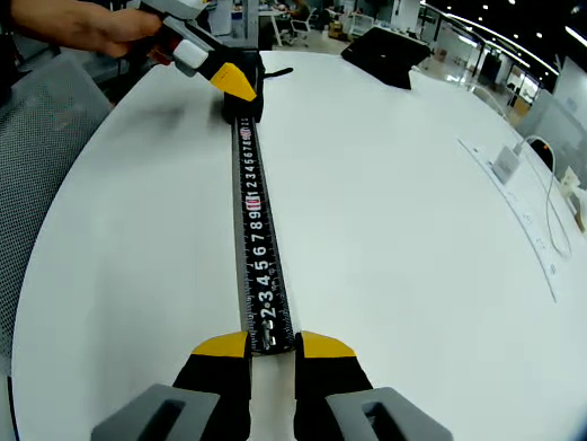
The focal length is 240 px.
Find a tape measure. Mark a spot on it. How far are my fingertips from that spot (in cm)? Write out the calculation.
Where the fingertips would meet: at (282, 324), depth ≈ 12.5 cm
Tape measure: at (265, 302), depth ≈ 12.2 cm
Ahead = object depth - fingertip depth = 12.2 - 12.5 = -0.3 cm
Right of the fingertips ≈ -0.9 cm
Down from the fingertips ≈ -1.5 cm
Distance = √(ahead² + right² + down²) = √((-0.3)² + (-0.9)² + (-1.5)²) = 1.8 cm
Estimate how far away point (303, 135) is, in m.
0.254
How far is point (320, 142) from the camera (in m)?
0.247
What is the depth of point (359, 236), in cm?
17.3
